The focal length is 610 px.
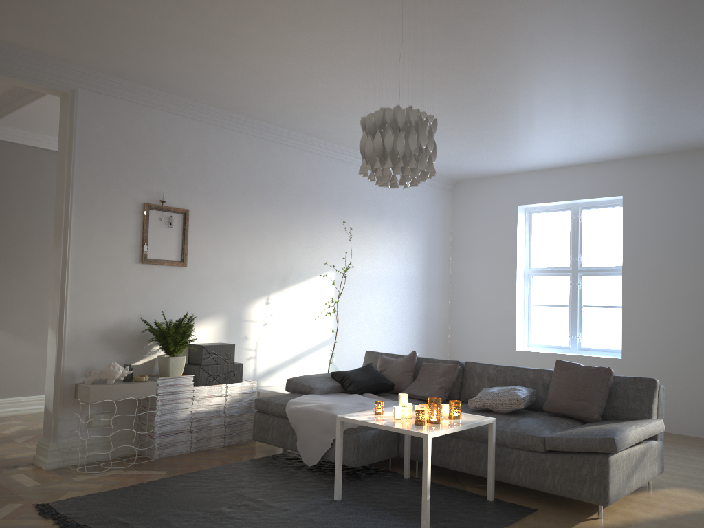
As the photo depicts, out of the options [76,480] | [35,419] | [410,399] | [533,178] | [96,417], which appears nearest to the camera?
[76,480]

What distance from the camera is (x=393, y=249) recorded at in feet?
22.9

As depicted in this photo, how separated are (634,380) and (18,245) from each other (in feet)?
18.5

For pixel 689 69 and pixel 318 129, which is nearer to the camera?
pixel 689 69

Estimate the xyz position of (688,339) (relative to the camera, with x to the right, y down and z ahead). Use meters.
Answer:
(3.28, 0.64, 5.94)

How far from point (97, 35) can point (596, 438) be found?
3.81 m

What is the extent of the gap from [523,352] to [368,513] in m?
4.14

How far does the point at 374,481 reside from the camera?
406 centimetres

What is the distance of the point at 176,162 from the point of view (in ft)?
16.2

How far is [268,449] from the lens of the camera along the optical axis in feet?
15.9

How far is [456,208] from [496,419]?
421 centimetres

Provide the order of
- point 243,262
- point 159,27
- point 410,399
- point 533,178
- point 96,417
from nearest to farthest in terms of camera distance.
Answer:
point 159,27 → point 96,417 → point 410,399 → point 243,262 → point 533,178

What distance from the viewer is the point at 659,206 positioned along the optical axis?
6185 millimetres

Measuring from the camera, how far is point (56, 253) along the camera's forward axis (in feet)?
14.1

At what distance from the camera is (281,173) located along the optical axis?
5748 mm

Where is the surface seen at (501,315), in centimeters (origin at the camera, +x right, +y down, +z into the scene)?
(179, 50, 731)

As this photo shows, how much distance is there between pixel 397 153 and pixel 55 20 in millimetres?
2338

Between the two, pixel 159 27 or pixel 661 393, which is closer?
pixel 159 27

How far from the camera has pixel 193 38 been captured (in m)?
3.75

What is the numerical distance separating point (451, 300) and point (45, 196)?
4.81 meters

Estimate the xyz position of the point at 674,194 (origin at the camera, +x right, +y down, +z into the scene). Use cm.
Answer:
(323, -79, 609)

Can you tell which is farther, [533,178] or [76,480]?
[533,178]

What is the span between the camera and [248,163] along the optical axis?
5460mm
